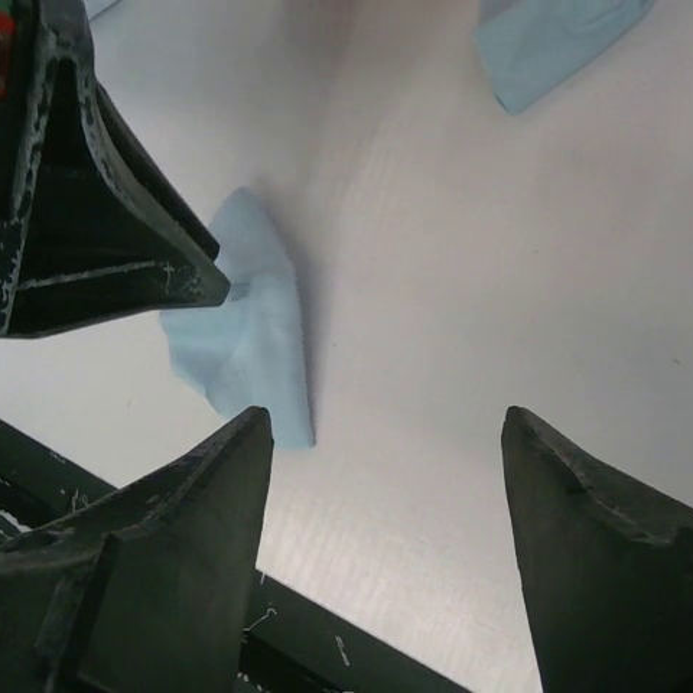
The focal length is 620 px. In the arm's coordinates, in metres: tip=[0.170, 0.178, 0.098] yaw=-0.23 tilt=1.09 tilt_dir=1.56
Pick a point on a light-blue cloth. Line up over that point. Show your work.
Light-blue cloth: pixel (237, 340)
Where the gripper would land: (483, 428)
Offset right in the picture: about -0.115 m
Offset up in the picture: about 0.042 m
Picture right, in the arm's axes = (cos(yaw), sin(yaw)) = (cos(-0.23), sin(-0.23)) = (0.974, -0.228)
Picture up, in the arm's axes = (-sin(yaw), cos(yaw)) = (0.228, 0.974)
Move = offset right * picture right + offset up * picture up = -0.115 * (0.974, -0.228) + 0.042 * (0.228, 0.974) = (-0.102, 0.067) m
New position = tip + move = (0.170, 0.178) + (-0.102, 0.067) = (0.068, 0.245) m
Length of the move = sqrt((-0.102)^2 + 0.067^2) = 0.122 m
Lined up already (within 0.02 m)? 0.122 >= 0.02, so no
